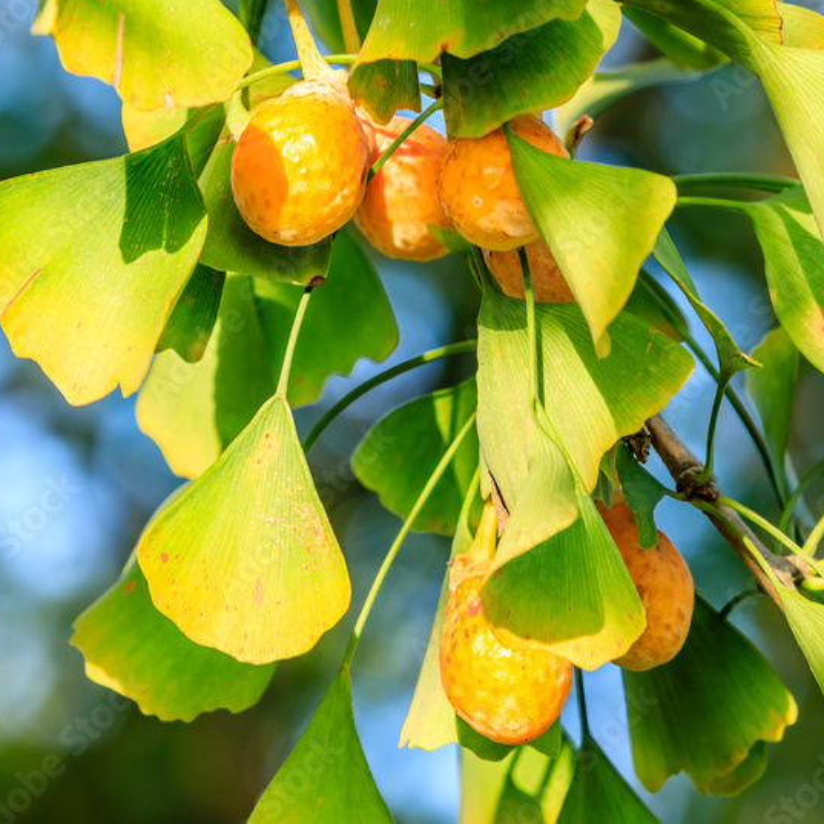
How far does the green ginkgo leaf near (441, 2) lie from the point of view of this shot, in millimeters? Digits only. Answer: 185
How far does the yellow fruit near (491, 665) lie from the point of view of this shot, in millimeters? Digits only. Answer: 205
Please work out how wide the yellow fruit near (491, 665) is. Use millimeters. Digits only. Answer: 19
